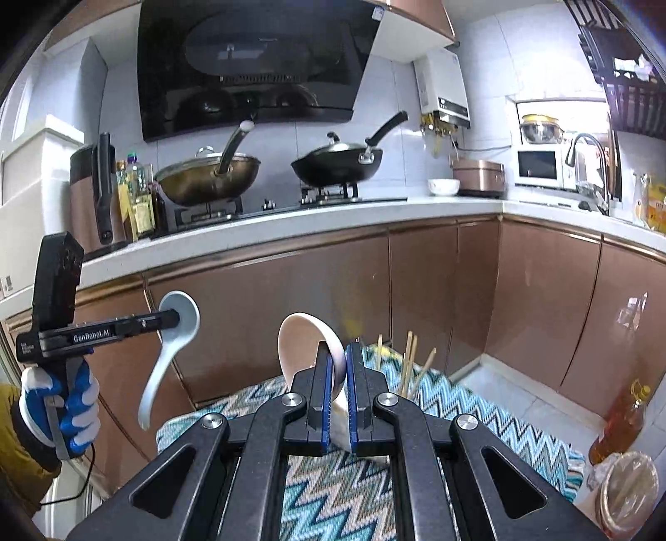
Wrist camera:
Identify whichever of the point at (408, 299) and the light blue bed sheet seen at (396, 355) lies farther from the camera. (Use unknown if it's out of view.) unknown
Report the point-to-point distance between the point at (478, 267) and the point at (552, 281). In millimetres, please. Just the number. 318
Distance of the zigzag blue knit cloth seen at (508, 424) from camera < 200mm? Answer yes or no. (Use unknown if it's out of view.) No
